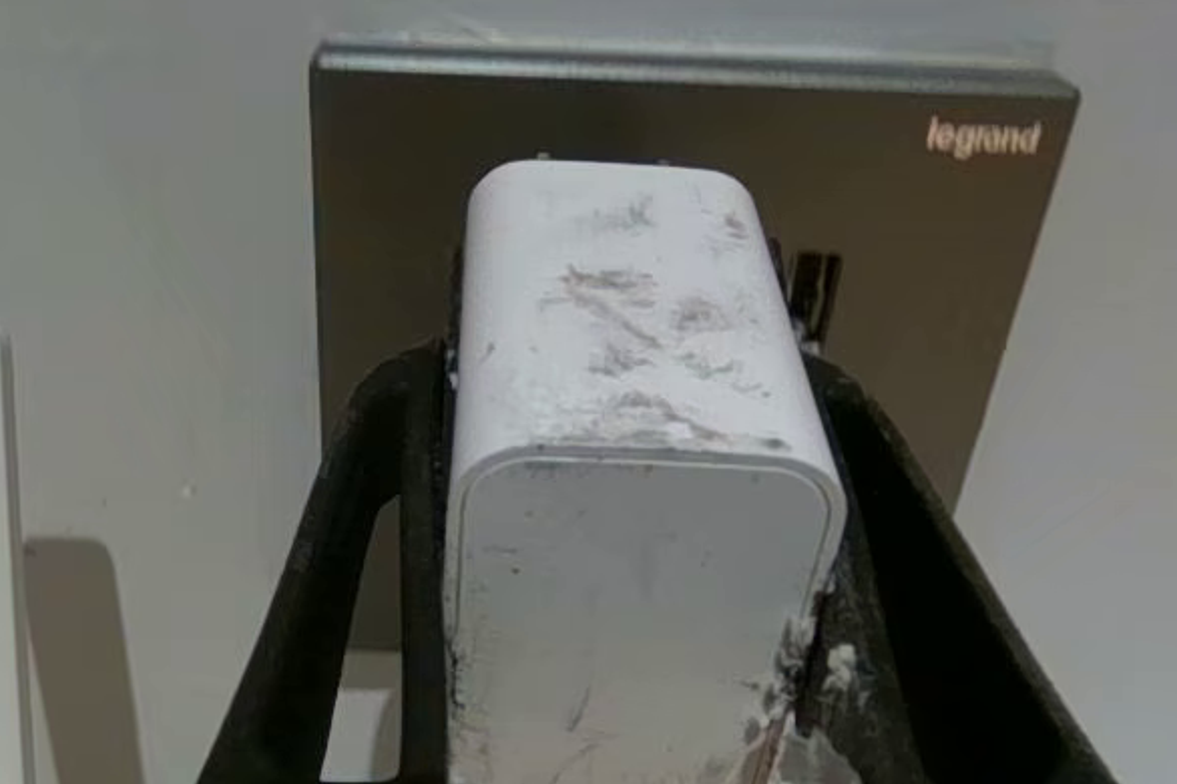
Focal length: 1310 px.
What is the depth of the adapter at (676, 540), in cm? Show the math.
True size ≈ 3.1 cm
Endpoints: (446, 529), (839, 548)
Apparent size = √((839 − 446)² + (548 − 529)²) = 393 px
Distance = focal length × true size / apparent size = 1310 × 3.1 / 393 = 10.3 cm
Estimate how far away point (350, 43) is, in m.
0.151
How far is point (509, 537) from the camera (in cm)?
10.1
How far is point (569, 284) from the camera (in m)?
0.113
